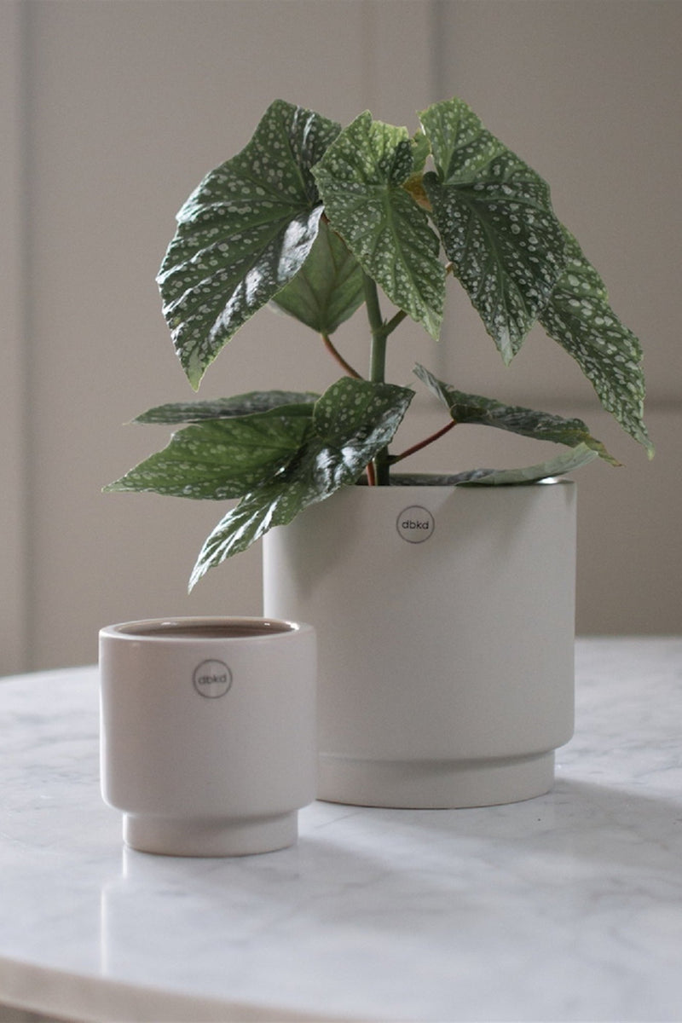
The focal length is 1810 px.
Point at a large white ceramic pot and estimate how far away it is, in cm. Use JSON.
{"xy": [436, 638], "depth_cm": 90.9}
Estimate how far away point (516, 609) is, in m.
0.92
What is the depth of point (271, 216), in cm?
92.3
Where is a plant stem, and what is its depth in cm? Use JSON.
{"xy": [376, 367], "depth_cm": 96.0}
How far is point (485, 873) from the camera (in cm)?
81.3
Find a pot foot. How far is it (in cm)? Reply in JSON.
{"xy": [435, 781], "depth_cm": 92.1}
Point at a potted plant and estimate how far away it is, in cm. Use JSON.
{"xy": [435, 538], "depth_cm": 90.5}
